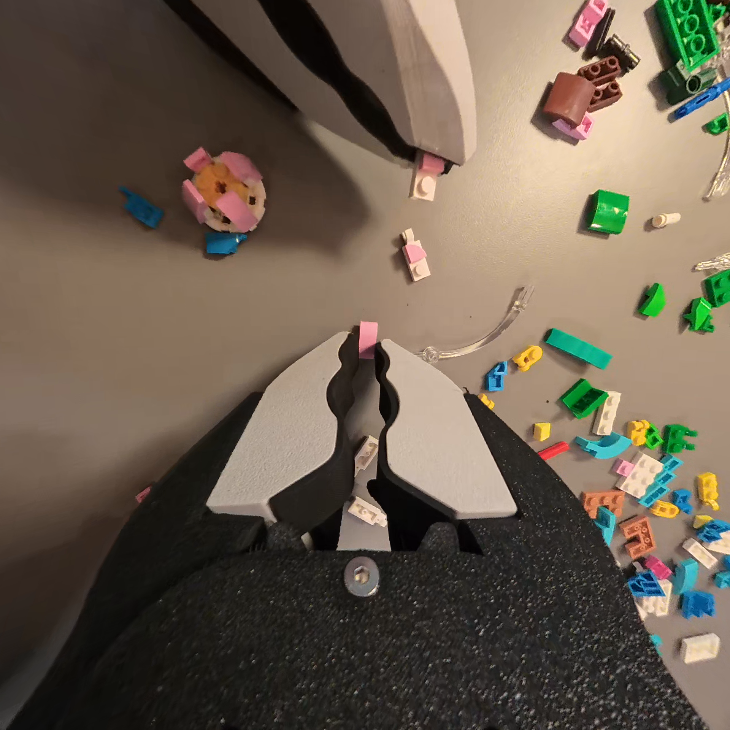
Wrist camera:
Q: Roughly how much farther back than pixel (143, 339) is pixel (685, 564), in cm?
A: About 5.1 cm.
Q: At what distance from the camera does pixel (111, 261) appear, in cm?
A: About 12.7 cm.
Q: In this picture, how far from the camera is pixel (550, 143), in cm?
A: About 13.7 cm.
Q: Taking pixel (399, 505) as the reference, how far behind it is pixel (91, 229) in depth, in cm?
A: About 5.3 cm.
